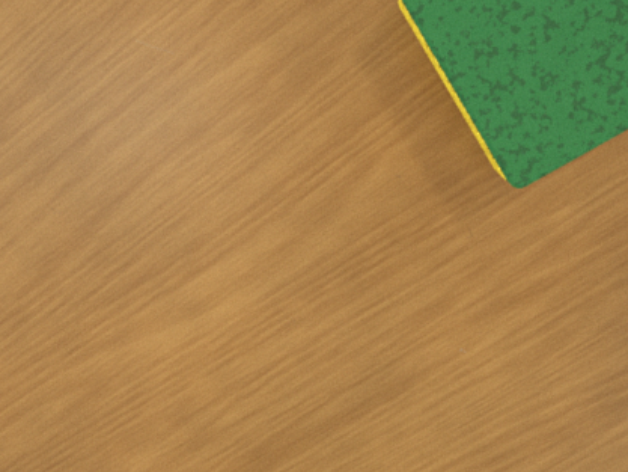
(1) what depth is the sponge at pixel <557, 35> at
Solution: Approximately 6.2 inches.
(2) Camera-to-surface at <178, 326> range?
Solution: 8.7 inches from the camera.
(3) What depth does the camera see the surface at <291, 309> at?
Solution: The surface at <291, 309> sits about 8.4 inches away.
